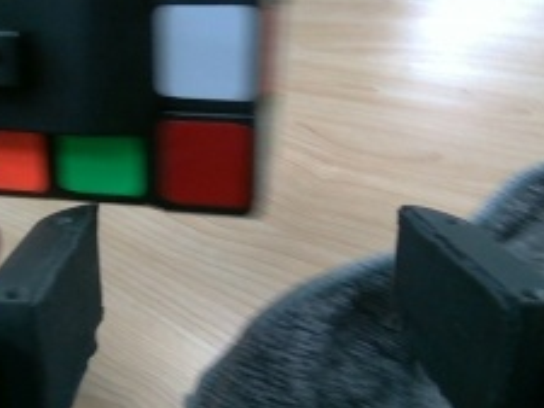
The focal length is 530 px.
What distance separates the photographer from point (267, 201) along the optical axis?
30.5 centimetres

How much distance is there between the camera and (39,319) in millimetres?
68

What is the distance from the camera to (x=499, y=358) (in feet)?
0.242

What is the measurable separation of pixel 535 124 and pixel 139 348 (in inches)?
9.97

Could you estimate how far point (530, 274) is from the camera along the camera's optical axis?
0.079 metres

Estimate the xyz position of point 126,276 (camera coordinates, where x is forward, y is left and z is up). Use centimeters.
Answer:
(27.2, 7.8, -3.9)

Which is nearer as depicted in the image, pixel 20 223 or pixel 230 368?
pixel 230 368

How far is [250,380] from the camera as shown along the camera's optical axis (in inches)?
5.69

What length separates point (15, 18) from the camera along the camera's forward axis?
9.8 centimetres

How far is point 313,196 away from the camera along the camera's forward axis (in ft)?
0.986

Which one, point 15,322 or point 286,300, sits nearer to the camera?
point 15,322

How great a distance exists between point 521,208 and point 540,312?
0.119 m

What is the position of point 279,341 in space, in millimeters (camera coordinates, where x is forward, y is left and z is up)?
(144, -2, -38)

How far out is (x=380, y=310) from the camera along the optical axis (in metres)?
0.165

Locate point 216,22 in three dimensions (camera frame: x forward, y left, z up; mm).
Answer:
(106, 11, 37)

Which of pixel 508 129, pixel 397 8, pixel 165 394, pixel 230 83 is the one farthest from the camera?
pixel 397 8

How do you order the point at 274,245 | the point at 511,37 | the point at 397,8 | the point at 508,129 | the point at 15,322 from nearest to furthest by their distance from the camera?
the point at 15,322 → the point at 274,245 → the point at 508,129 → the point at 511,37 → the point at 397,8

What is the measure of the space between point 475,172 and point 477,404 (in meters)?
0.236

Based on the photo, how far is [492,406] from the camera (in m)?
0.076

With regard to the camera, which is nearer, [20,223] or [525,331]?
[525,331]

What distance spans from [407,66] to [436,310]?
0.346m

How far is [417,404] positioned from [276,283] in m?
0.107
